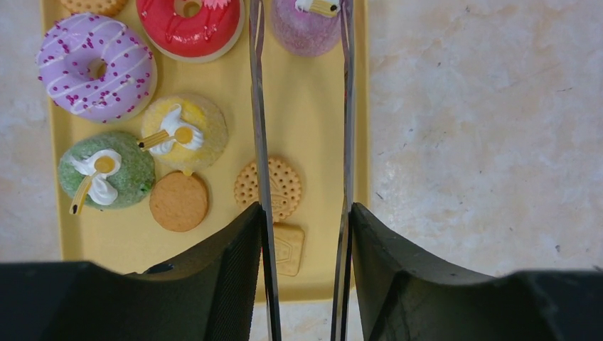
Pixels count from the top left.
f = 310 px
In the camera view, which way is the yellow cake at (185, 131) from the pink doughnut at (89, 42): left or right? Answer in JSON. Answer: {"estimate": "right"}
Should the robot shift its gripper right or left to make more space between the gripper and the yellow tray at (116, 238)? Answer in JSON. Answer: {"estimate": "right"}
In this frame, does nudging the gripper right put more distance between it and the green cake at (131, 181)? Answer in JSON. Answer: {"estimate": true}
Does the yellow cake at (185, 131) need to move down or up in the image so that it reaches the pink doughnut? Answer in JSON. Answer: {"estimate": "up"}
